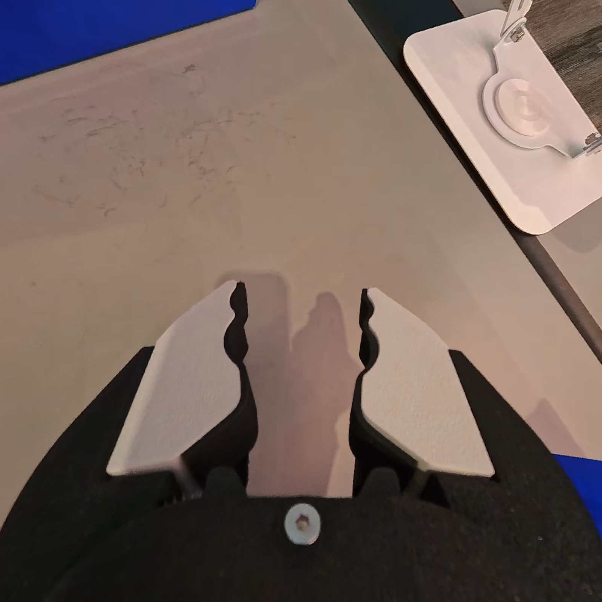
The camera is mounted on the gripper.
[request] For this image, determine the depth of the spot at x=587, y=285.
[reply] 27.7 centimetres.
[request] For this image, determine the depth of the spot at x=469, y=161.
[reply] 28.5 centimetres.
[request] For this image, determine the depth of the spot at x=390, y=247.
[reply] 24.6 centimetres.
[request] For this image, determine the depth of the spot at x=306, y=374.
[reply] 20.9 centimetres.
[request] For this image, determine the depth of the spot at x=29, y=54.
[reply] 20.8 centimetres.
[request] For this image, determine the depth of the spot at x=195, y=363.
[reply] 8.4 centimetres.
